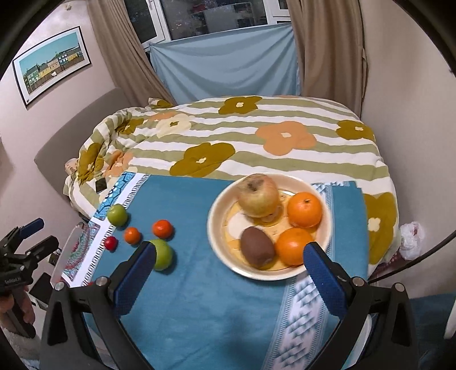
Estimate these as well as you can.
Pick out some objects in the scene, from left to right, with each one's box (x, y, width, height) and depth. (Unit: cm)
1. striped floral bedspread: [64, 96, 336, 177], 70.5 cm
2. light blue cloth: [92, 176, 276, 194], 21.7 cm
3. small red fruit: [104, 236, 14, 16], 30.8 cm
4. green fruit: [106, 204, 22, 23], 33.1 cm
5. orange fruit: [124, 227, 18, 18], 30.3 cm
6. light blue cloth: [150, 23, 150, 81], 109.2 cm
7. green fruit: [150, 239, 23, 32], 25.7 cm
8. small red fruit: [152, 220, 22, 19], 30.0 cm
9. white ceramic bowl: [207, 173, 125, 108], 30.2 cm
10. yellow red apple: [237, 174, 43, 44], 26.0 cm
11. orange fruit: [274, 228, 40, 38], 21.3 cm
12. orange fruit: [287, 192, 36, 36], 24.3 cm

